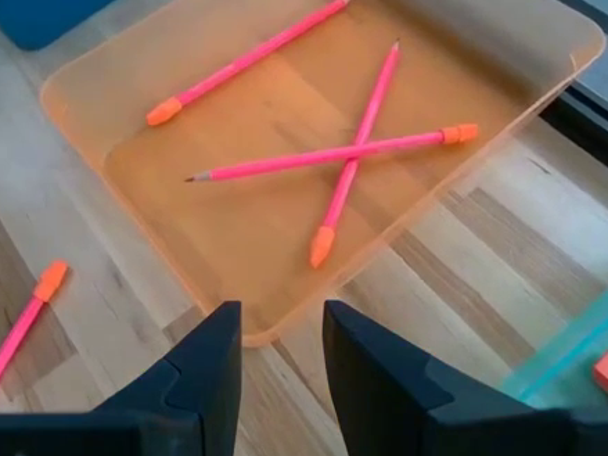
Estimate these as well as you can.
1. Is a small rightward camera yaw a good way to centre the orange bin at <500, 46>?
yes
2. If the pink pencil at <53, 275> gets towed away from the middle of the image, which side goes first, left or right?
left
